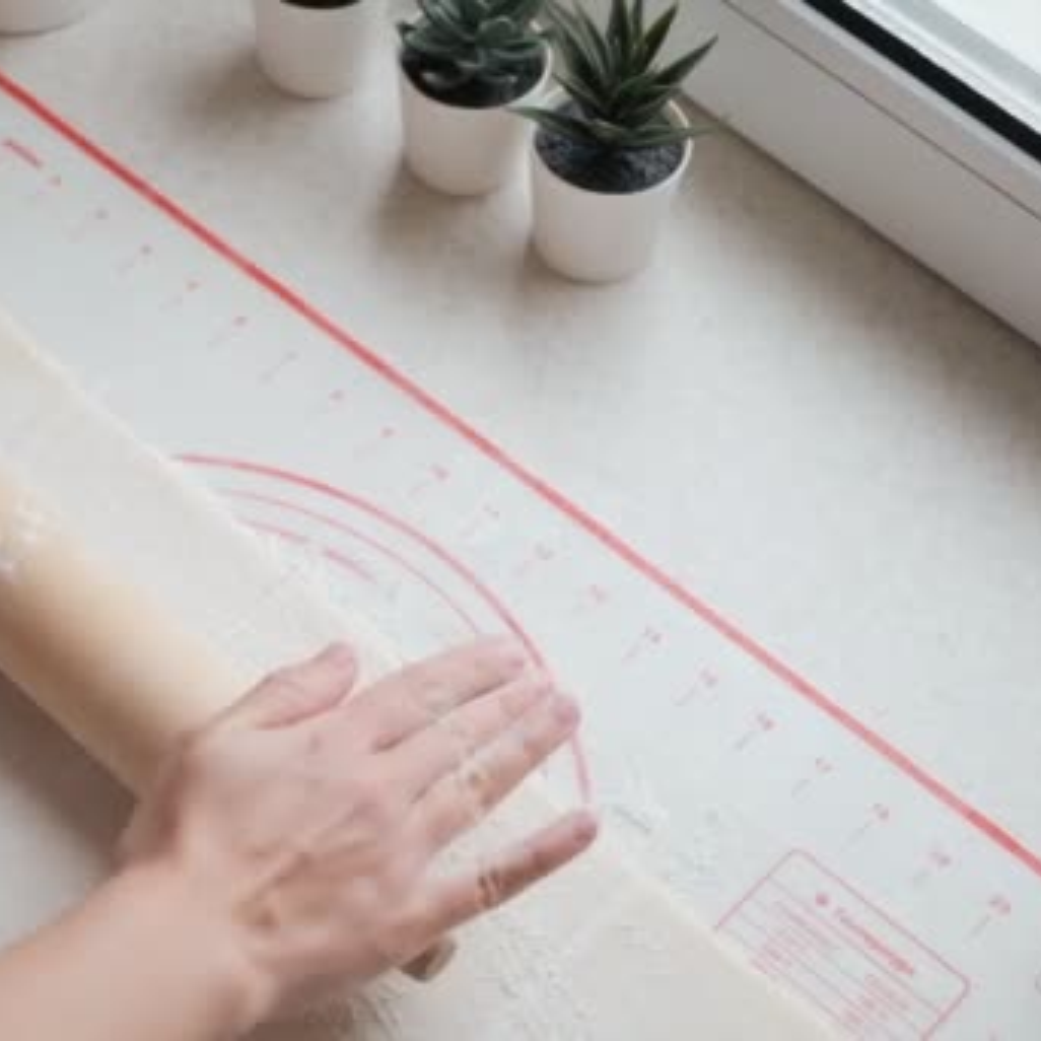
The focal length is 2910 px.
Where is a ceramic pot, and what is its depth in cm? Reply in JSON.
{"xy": [601, 220], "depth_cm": 125.3}
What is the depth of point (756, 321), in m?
1.28
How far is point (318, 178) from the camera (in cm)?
132.8
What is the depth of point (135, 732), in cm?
110.7
